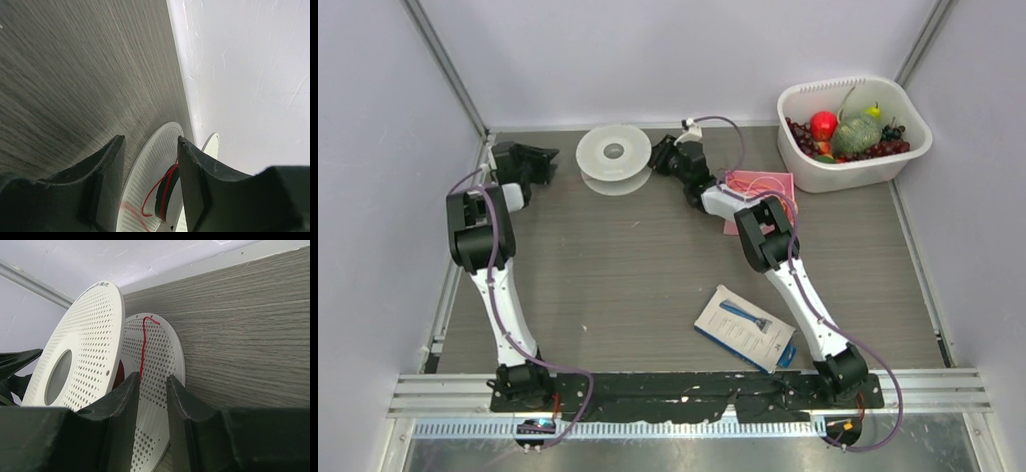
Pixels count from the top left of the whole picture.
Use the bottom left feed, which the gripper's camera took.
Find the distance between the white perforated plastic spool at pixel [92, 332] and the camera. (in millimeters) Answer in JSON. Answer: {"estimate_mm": 144}
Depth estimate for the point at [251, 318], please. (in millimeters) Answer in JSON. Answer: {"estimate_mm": 128}
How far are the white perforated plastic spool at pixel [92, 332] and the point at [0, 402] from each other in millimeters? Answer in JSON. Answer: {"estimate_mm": 247}
